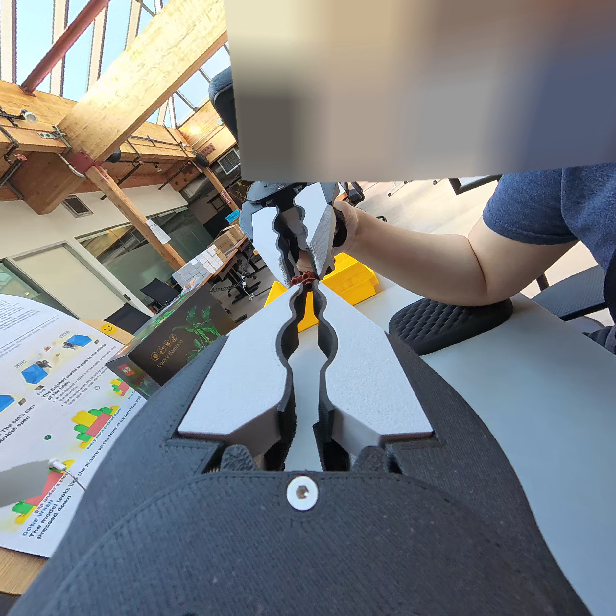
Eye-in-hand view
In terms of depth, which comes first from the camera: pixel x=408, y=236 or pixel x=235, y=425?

Pixel x=235, y=425.

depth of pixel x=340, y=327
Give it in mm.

99 millimeters.

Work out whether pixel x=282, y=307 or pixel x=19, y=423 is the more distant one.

Pixel x=19, y=423.

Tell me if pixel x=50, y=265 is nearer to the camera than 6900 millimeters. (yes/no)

Yes.

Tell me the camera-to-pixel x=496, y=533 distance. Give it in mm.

48 millimeters.

